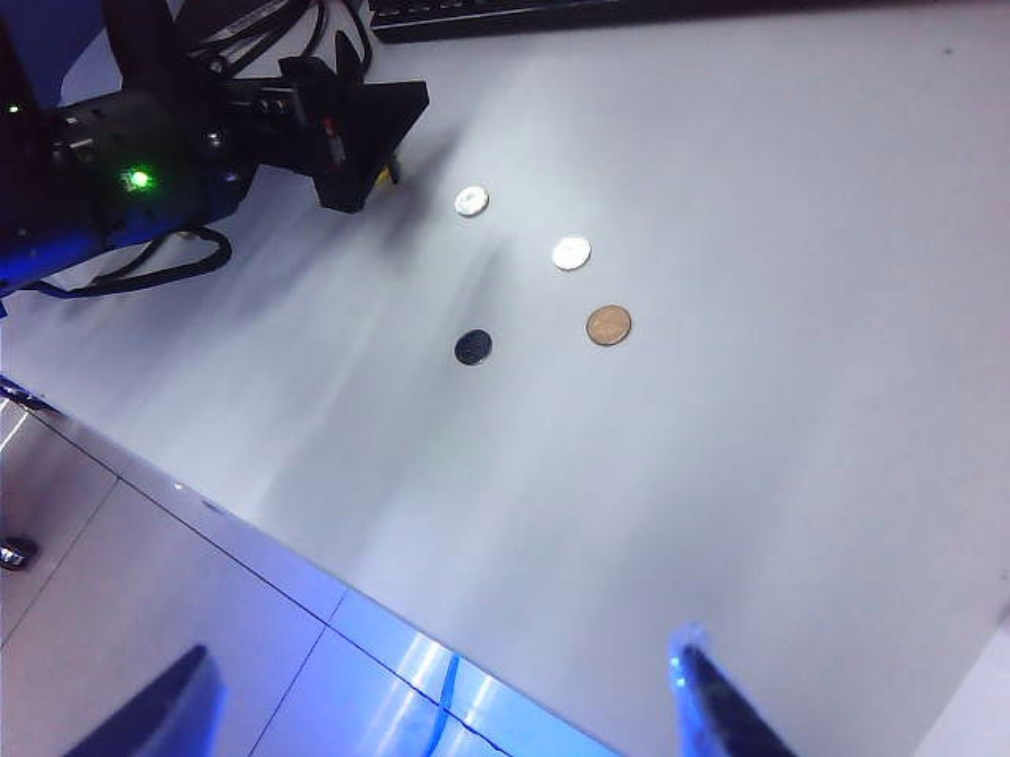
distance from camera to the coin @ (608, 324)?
About 32.0 centimetres
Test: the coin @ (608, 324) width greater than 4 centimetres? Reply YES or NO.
NO
